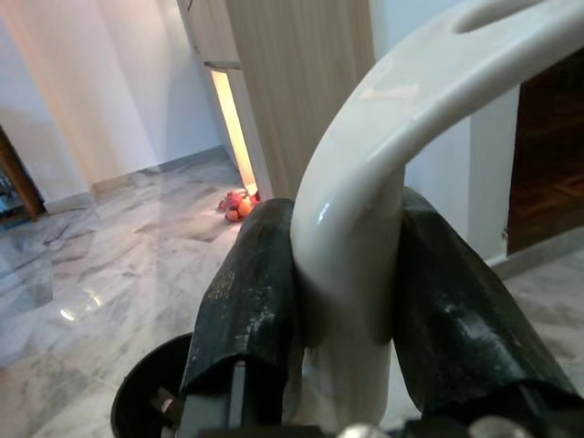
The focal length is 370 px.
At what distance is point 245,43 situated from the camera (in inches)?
42.42

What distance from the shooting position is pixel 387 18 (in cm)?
107.7

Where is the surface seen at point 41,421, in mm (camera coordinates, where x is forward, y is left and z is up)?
(1069, 722, -603)

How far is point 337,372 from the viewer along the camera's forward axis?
7.8 centimetres

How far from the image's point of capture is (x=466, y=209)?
101.7 cm

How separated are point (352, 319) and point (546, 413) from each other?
44mm

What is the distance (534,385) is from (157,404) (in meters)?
0.93

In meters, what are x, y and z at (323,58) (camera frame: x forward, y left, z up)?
(1.157, -0.097, 0.478)

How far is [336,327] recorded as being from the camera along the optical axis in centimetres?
7.2

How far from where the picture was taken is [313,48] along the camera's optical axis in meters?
1.14

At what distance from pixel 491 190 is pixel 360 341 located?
106.5 centimetres

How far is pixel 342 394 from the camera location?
0.08 meters

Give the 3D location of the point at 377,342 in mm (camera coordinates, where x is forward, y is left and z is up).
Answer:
(77, -18, -27)

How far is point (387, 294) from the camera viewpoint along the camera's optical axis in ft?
0.23

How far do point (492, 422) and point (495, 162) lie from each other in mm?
1027

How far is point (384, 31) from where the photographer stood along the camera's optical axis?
1.11m

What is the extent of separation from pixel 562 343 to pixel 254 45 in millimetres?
1157

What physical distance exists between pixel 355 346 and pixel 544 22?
6.9 centimetres
